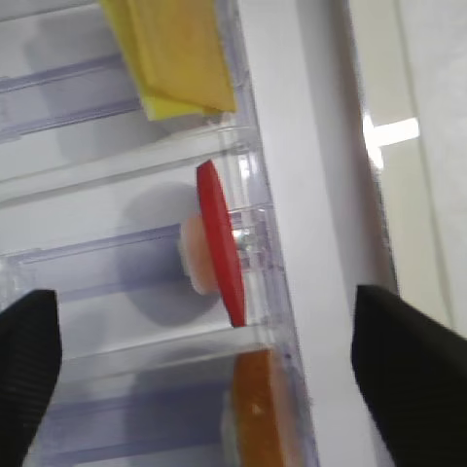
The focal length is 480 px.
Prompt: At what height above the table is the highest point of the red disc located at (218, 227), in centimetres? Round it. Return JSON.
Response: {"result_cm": 8}

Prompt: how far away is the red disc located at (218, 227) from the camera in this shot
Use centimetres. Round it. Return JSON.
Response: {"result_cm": 21}

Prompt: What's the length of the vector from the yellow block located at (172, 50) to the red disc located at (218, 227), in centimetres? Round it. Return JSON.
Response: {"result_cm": 8}

